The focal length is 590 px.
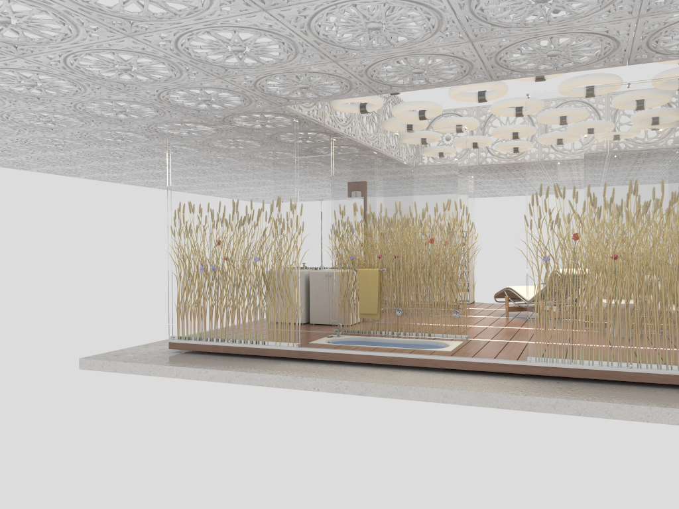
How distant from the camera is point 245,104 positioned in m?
6.76

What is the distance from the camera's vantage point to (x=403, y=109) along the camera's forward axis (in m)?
7.99

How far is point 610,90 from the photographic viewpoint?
539 cm

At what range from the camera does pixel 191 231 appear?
7.22 metres

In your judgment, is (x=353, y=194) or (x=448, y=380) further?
(x=353, y=194)

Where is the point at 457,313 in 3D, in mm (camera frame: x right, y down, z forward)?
(1449, 727, 7199)

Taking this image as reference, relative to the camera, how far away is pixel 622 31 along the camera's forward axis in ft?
15.2

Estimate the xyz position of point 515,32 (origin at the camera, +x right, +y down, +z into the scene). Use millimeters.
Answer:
(1377, -1735, 4599)

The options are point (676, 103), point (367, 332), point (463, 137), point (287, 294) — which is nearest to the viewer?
point (676, 103)

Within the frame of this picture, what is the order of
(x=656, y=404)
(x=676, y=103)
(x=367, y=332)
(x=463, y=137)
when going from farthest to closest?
1. (x=367, y=332)
2. (x=463, y=137)
3. (x=676, y=103)
4. (x=656, y=404)

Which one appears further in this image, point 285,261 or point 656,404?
point 285,261

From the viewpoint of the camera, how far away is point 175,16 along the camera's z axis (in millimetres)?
4220

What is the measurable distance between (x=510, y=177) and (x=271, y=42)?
10227 mm

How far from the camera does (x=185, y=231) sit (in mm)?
7256

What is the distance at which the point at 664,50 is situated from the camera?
5050 millimetres

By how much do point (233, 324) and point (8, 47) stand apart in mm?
3638

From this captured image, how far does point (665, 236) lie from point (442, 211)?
2.64m

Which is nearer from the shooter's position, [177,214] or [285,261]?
[285,261]

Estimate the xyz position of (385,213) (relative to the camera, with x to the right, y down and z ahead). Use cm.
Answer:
(59, -52, 756)

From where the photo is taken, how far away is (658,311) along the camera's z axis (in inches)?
207

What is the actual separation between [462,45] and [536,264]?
2172mm

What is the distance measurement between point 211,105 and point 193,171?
860 mm

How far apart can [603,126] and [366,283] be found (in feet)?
11.1
